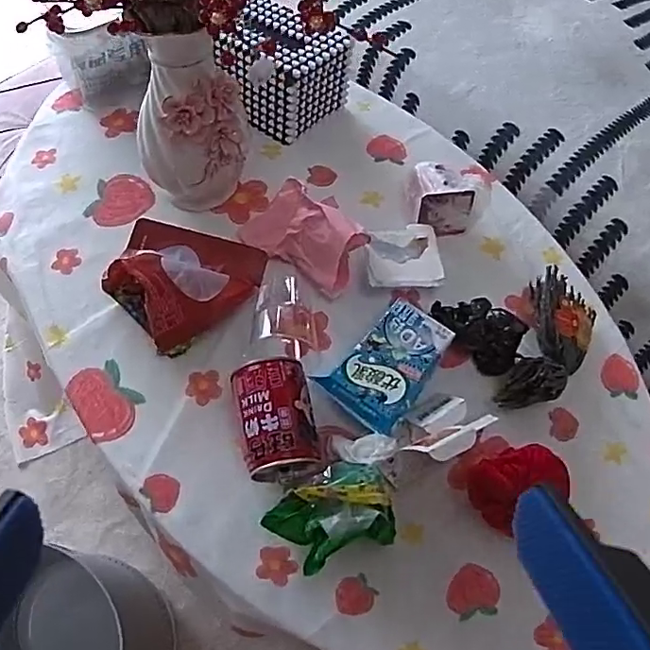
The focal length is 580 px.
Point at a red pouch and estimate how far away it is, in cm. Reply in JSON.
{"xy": [179, 279], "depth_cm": 51.8}
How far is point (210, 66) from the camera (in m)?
0.481
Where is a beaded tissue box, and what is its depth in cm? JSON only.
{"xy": [290, 72], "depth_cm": 58.7}
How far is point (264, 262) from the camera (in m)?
0.545
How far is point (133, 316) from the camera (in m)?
0.550
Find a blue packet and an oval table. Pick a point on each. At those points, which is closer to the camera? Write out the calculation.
Blue packet: pixel (384, 373), depth ≈ 49.5 cm
Oval table: pixel (464, 647), depth ≈ 42.0 cm
Depths: 42.0 < 49.5
Closer: oval table
